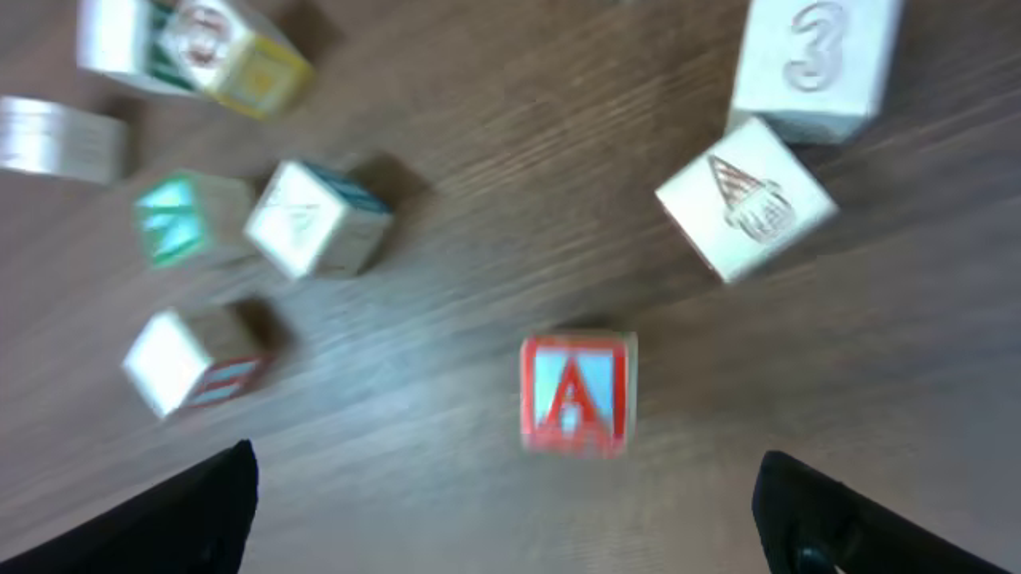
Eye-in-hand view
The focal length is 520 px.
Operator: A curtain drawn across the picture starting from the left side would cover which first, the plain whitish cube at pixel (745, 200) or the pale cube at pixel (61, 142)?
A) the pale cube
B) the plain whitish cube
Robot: A
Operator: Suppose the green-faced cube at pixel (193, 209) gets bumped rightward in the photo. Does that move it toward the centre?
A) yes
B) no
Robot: A
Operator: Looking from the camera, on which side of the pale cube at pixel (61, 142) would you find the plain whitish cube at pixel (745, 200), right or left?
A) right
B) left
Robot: A
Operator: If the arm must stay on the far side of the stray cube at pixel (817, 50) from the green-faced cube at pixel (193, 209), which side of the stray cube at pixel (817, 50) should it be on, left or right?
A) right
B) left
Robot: A
